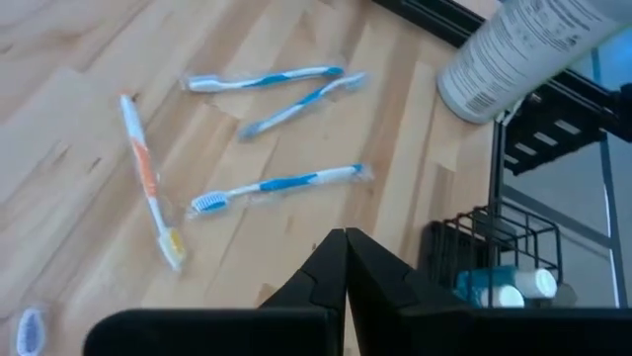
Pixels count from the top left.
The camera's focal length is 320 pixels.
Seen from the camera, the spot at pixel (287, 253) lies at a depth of 0.31 m.
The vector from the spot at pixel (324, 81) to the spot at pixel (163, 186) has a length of 0.22 m.
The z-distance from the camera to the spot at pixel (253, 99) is 0.36 m.
